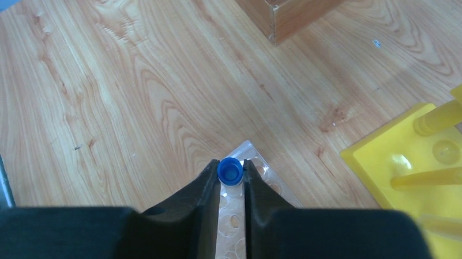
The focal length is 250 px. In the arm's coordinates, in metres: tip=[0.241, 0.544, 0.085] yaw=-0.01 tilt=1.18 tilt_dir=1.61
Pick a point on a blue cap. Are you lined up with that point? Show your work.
Blue cap: pixel (229, 168)
Where the gripper would land, going straight down: (232, 166)
Error right in the picture ≈ 0.002 m
Error up in the picture ≈ -0.005 m
Picture right, in the arm's axes = (cos(yaw), sin(yaw)) = (cos(-0.01), sin(-0.01)) = (1.000, -0.010)
Picture up, in the arm's axes = (-sin(yaw), cos(yaw)) = (0.010, 1.000)
Move = error right × picture right + error up × picture up = 0.002 × (1.000, -0.010) + (-0.005) × (0.010, 1.000) = (0.002, -0.005) m
Goal = tip + move = (0.241, 0.544) + (0.002, -0.005) = (0.243, 0.539) m
Length of the move = √(0.002² + (-0.005)²) = 0.005 m
Lined up (within 0.02 m)? 0.005 < 0.02, so yes
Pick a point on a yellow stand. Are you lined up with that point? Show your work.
Yellow stand: pixel (416, 163)
Where the gripper would land, going straight down: (232, 166)
Error right in the picture ≈ 0.126 m
Error up in the picture ≈ 0.006 m
Picture right, in the arm's axes = (cos(yaw), sin(yaw)) = (cos(-0.01), sin(-0.01)) = (1.000, -0.010)
Picture up, in the arm's axes = (-sin(yaw), cos(yaw)) = (0.010, 1.000)
Move = error right × picture right + error up × picture up = 0.126 × (1.000, -0.010) + 0.006 × (0.010, 1.000) = (0.126, 0.005) m
Goal = tip + move = (0.241, 0.544) + (0.126, 0.005) = (0.367, 0.549) m
Length of the move = √(0.126² + 0.005²) = 0.126 m
Lined up (within 0.02 m)? 0.126 ≥ 0.02, so no
